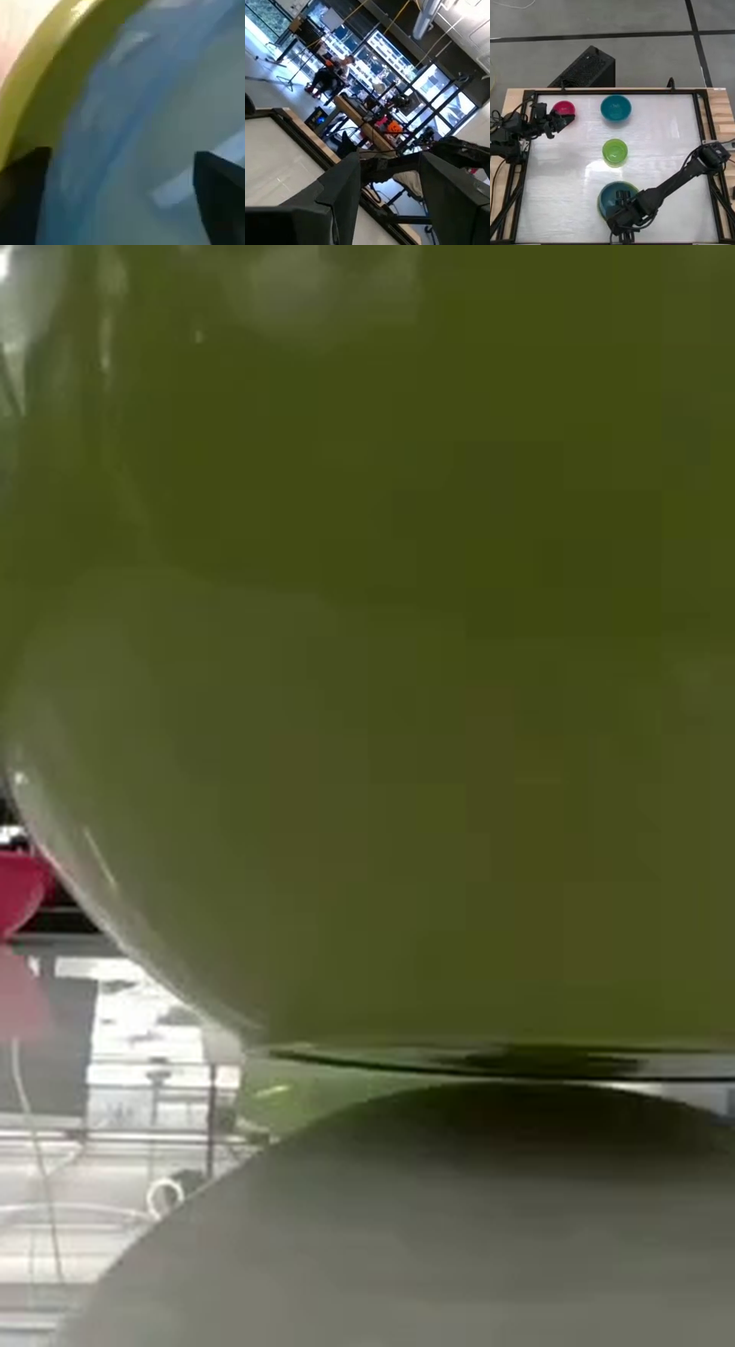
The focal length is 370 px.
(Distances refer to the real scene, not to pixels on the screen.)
- distance between the point at (237,185) and the point at (49,192): 0.046 metres
- farther one between the point at (2,197) and the point at (239,157): the point at (239,157)
- camera range to the point at (49,192): 0.095 metres
- distance camera to the point at (237,185): 0.083 metres
- more distant: the point at (13,173) or the point at (18,1): the point at (18,1)
- the point at (207,191) distance from lens: 0.100 metres
- Distance (the point at (239,157), the point at (207,191)): 0.054 metres
